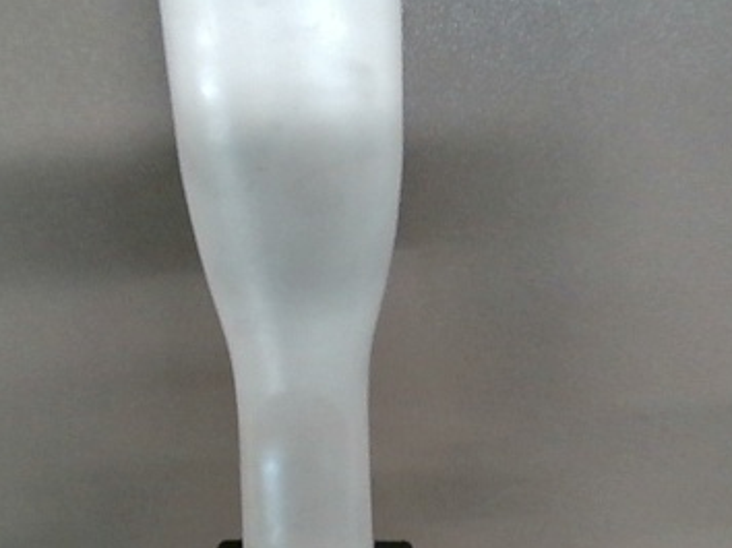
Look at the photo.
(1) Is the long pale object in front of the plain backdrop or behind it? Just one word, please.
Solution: Front
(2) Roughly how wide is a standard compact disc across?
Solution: About 12 centimetres
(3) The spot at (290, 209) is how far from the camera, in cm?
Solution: 13.6
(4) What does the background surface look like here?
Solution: It is a plain, smooth grey surface with soft, blurry shadows.
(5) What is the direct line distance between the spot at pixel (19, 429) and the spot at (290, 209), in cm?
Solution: 11.1
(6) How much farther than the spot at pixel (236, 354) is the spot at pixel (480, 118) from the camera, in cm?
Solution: 2.9
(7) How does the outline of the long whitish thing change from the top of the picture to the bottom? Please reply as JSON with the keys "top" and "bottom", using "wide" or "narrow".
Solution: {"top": "wide", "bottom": "narrow"}
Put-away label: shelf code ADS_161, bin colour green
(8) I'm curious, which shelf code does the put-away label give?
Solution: Shelf code ADS_161
